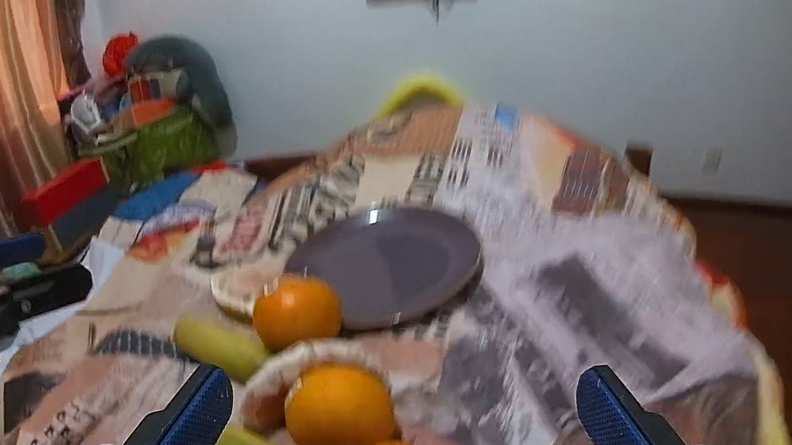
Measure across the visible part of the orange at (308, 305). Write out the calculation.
Physical size ≈ 6.5 cm
Opposite edges: (253, 320), (339, 298)
Apparent size = √((339 − 253)² + (320 − 298)²) = 89 px
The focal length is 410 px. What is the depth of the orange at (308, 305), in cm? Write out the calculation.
Distance from the camera = focal length × physical size / apparent size = 410 × 6.5 / 89 = 29.9 cm
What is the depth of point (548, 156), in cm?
64.2
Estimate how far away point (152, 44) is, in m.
1.397
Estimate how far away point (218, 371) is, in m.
0.103
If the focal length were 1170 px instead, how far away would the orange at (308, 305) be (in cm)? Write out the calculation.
Distance from the camera = focal length × physical size / apparent size = 1170 × 6.5 / 89 = 85.4 cm
